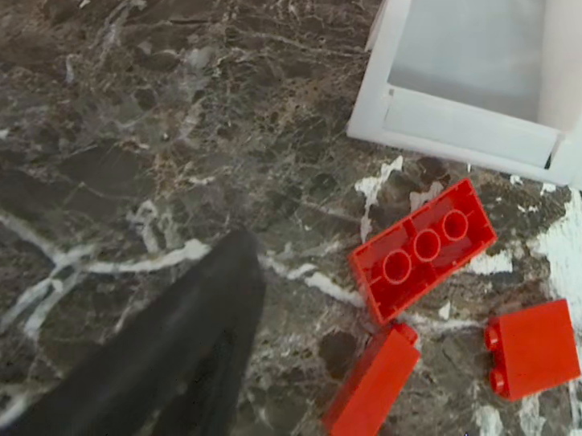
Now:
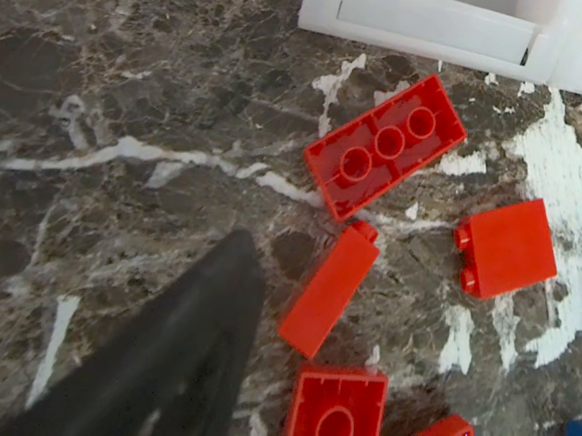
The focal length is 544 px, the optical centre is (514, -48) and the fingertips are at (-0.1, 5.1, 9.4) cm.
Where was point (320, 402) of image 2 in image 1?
out of view
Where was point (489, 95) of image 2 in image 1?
[514, 194]
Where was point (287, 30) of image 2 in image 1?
[333, 135]
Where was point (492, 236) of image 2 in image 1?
[519, 336]
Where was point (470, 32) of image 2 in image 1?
[499, 139]
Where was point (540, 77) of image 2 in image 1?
[562, 179]
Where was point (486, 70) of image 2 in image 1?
[512, 172]
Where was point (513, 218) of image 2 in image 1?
[538, 318]
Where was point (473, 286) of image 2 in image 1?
[502, 386]
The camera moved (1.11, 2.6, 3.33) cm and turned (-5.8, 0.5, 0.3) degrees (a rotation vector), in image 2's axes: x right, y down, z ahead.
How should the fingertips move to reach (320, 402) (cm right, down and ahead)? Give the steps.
In image 1: out of view, so can't triangulate
Depth ≈ 19.5 cm
Right of the camera ≈ -7.0 cm
Down from the camera ≈ 15.1 cm
From the fingertips = (right, down, depth) - fingertips = (-7.0, 15.1, 19.5) - (-0.1, 5.1, 9.4) = (-6.9, 10.0, 10.1) cm
Is that point where the fingertips would close? no
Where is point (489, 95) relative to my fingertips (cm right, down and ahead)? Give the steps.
In image 1: (514, 194)
Lens distortion: small, but non-square pixels can throw off triangulation
Depth ≈ 28.6 cm
Right of the camera ≈ -1.4 cm
Down from the camera ≈ 7.1 cm
From the fingertips = (right, down, depth) - fingertips = (-1.4, 7.1, 28.6) - (-0.1, 5.1, 9.4) = (-1.3, 2.0, 19.2) cm
Is that point where the fingertips would close? no
